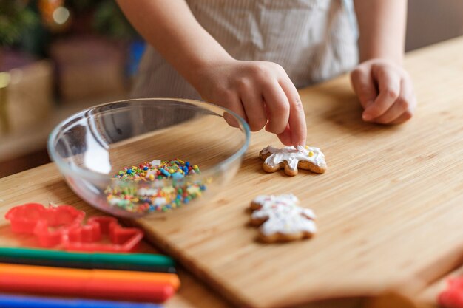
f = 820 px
Query: longest dimension the clear glass bowl rim
[meters] Digits only.
Result: 0.185
Query: Of the clear glass bowl rim and the gingerbread cookie near (293, 159), which is a longer way from the camera?
Result: gingerbread cookie
Query: The glass bowl — how long is it (meters)? Digits only.
Result: 0.206
Query: Depth of the glass bowl from the viewer (meters)? Digits only.
Result: 0.898
